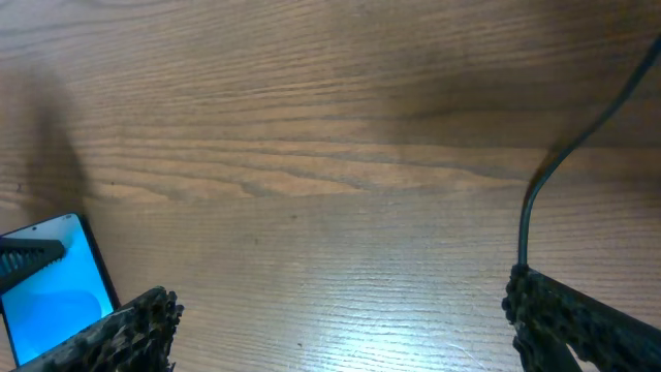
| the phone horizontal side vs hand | Left |
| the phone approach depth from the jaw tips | 15.3 centimetres |
